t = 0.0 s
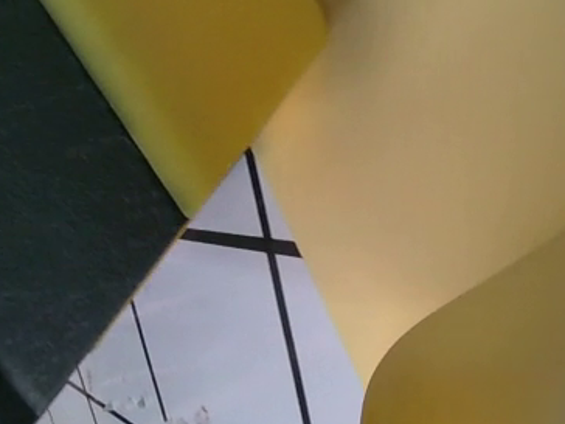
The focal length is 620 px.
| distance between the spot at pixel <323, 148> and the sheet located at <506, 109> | 4.4 cm |
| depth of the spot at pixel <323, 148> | 12.8 cm |
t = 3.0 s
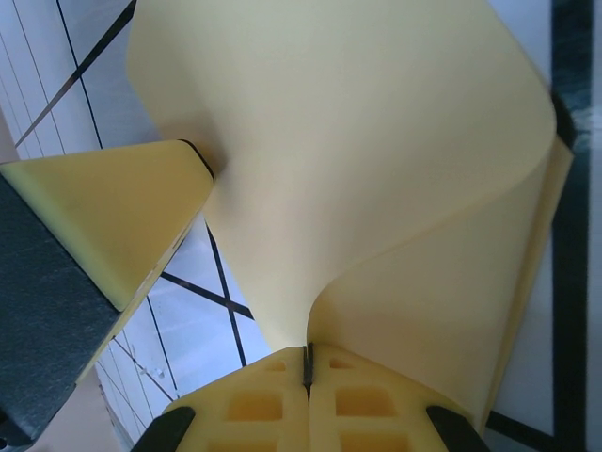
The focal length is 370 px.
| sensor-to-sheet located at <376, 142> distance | 6.4 cm |
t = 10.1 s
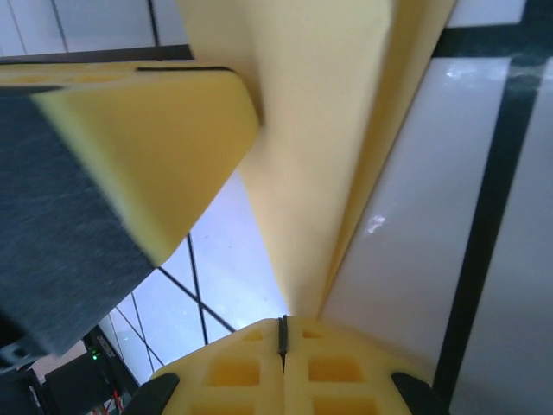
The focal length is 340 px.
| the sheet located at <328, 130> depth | 6.7 cm |
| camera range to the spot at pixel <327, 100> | 6.5 cm |
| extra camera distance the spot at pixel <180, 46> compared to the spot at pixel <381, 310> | 2.3 cm |
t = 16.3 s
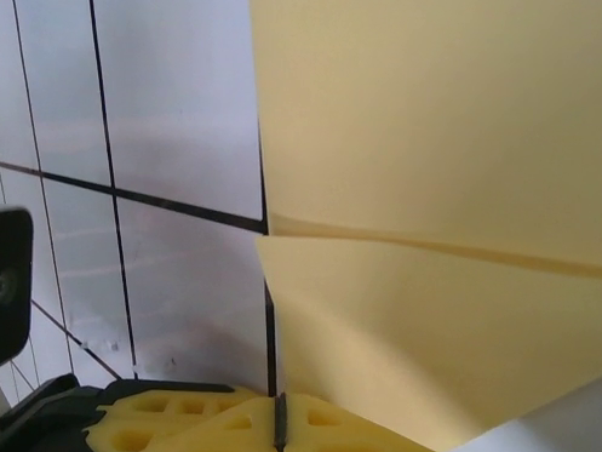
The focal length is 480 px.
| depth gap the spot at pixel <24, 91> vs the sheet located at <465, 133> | 17.5 cm |
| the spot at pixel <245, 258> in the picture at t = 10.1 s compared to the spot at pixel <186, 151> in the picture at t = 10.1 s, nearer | the spot at pixel <186, 151> in the picture at t = 10.1 s |
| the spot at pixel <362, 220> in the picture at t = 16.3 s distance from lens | 10.9 cm |
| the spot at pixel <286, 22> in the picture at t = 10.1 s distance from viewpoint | 6.5 cm |
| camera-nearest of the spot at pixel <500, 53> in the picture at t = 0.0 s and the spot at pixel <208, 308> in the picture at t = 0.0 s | the spot at pixel <500, 53> in the picture at t = 0.0 s |
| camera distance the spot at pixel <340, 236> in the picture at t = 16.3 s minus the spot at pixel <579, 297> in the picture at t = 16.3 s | 3.4 cm |
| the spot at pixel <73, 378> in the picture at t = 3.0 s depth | 7.8 cm |
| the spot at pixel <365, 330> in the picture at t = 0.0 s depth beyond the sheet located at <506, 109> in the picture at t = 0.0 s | 4.1 cm |
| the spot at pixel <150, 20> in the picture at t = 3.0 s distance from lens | 11.1 cm |
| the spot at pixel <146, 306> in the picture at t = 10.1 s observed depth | 22.3 cm |
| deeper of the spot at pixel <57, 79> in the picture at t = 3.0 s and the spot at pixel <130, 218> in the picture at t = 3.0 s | the spot at pixel <57, 79> in the picture at t = 3.0 s |
